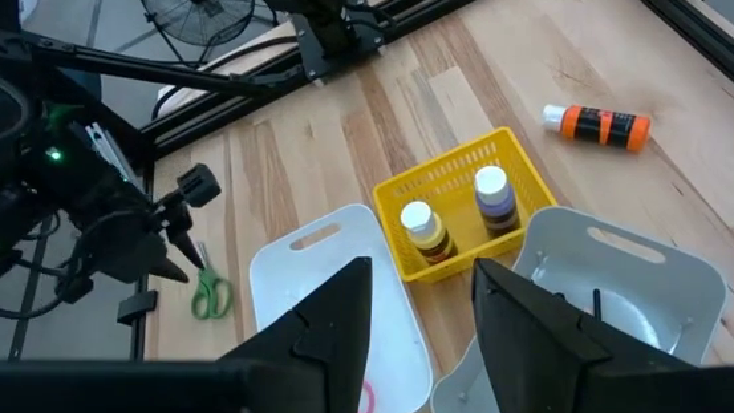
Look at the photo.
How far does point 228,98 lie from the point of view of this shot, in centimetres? ~69.4cm
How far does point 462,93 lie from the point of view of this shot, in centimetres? ~54.4cm
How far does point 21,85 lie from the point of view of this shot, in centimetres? ~33.3cm
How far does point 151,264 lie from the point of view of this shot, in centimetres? ~40.3cm
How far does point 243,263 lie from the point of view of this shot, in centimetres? ~54.7cm
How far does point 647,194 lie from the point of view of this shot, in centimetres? ~40.1cm
